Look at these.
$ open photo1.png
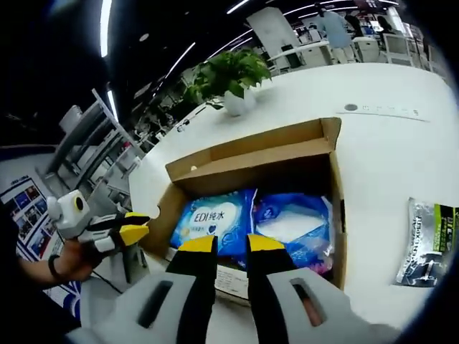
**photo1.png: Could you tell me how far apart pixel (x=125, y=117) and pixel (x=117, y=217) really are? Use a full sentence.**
In the real scene, pixel (x=125, y=117) and pixel (x=117, y=217) are separated by 587.3 cm, point to point.

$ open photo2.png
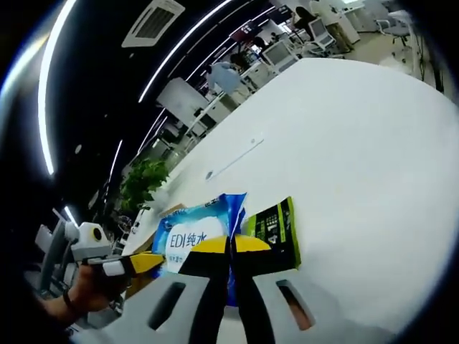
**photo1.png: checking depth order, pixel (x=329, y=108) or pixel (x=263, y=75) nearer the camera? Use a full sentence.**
In the comparison between pixel (x=329, y=108) and pixel (x=263, y=75), the closer to the camera is pixel (x=329, y=108).

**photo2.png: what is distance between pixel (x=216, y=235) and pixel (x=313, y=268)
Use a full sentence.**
The real-world distance between pixel (x=216, y=235) and pixel (x=313, y=268) is approximately 13.0 cm.

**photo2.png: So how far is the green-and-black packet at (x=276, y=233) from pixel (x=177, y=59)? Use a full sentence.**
The distance separating the green-and-black packet at (x=276, y=233) and pixel (x=177, y=59) is roughly 522.8 cm.

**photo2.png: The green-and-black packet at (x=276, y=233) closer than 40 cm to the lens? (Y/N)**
Y

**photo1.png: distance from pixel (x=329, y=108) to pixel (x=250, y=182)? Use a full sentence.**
The 3D distance between pixel (x=329, y=108) and pixel (x=250, y=182) comes to 33.3 cm.

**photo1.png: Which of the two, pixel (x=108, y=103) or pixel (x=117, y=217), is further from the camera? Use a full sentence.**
When pixel (x=108, y=103) and pixel (x=117, y=217) are compared by camera distance, the farther is pixel (x=108, y=103).

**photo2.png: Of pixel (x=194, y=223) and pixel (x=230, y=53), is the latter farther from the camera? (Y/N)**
Y

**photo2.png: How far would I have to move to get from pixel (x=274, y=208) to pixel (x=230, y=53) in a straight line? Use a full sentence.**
The distance separating pixel (x=274, y=208) and pixel (x=230, y=53) is roughly 586.4 cm.

